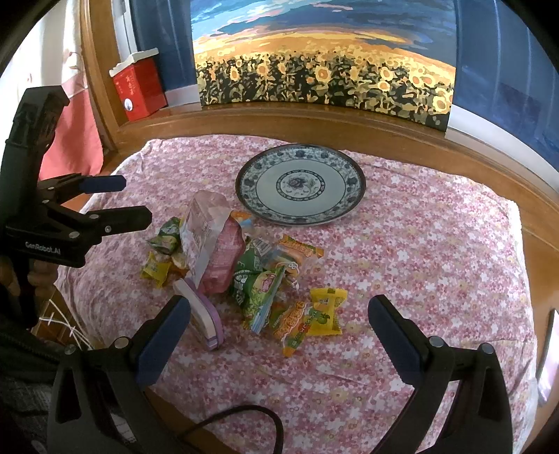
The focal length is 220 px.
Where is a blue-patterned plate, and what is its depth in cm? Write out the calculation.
Position in the image: (296, 183)
Edges: (235, 184), (365, 184)
Size in the image = 365 - 235 = 130 px
Real size: about 17.6 cm
Distance = focal length * real size / size in the image = 220 * 17.6 / 130 = 29.8 cm
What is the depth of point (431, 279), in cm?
18.0
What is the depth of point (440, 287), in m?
0.171
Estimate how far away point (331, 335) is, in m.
0.162
